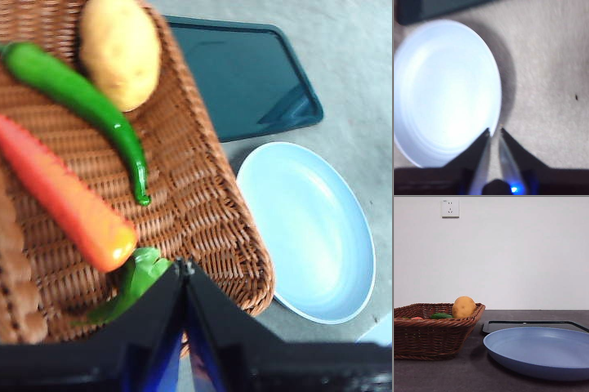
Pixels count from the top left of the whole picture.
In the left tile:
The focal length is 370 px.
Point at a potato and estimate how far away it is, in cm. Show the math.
Location: (121, 49)
Edge pixels: (79, 55), (160, 55)
Size in the image = 160 - 79 = 81 px
Physical size ≈ 6.7 cm
Distance from the camera = focal length * physical size / size in the image = 370 * 6.7 / 81 = 30.6 cm
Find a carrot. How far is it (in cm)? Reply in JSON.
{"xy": [55, 192], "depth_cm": 25.4}
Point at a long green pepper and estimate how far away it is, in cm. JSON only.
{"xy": [83, 98], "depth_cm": 29.1}
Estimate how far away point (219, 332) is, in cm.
8.2
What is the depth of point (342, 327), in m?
0.386
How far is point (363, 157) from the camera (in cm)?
52.9
